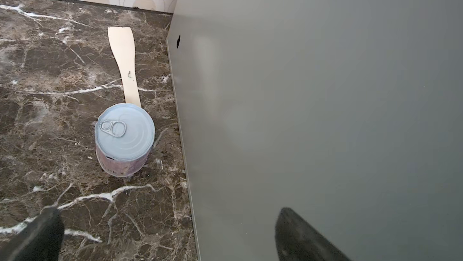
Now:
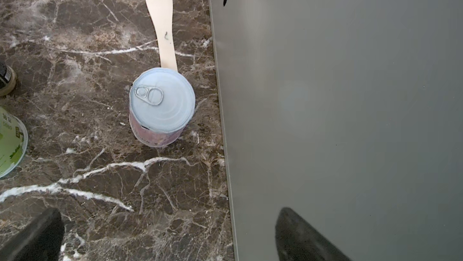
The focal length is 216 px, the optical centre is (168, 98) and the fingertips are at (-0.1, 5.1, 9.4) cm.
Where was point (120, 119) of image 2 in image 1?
[88, 153]
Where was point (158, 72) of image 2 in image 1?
[121, 107]
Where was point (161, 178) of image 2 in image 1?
[128, 206]
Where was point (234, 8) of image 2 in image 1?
[189, 48]
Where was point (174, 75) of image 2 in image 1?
[135, 109]
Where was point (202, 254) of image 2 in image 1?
out of view
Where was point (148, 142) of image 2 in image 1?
[114, 172]
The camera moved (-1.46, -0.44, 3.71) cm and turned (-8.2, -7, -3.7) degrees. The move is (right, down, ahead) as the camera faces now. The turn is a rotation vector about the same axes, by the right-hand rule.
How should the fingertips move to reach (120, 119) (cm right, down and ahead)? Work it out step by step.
Same point in image 1: (88, 153)
Lens distortion: small
Corrected for the turn = (88, 153) rotated by (8.2, 7, 3.7) degrees = (116, 116)
Parallax in x = 116 - 120 = -4 px, too small to triangulate
Depth by eye ~ 28.7 cm
Right of the camera ~ -6.3 cm
Down from the camera ~ 2.6 cm
Offset = (right, down, depth) - fingertips = (-6.3, 2.6, 28.7) - (-0.1, 5.1, 9.4) = (-6.2, -2.5, 19.3) cm
Between the fingers? no
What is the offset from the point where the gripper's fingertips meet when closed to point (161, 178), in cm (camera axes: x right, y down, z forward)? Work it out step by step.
Same point in image 1: (128, 206)
Lens distortion: small, but non-square pixels can throw off triangulation
Depth by eye ~ 26.6 cm
Right of the camera ~ -0.8 cm
Down from the camera ~ 9.3 cm
Offset = (right, down, depth) - fingertips = (-0.8, 9.3, 26.6) - (-0.1, 5.1, 9.4) = (-0.7, 4.2, 17.2) cm
Between the fingers? no
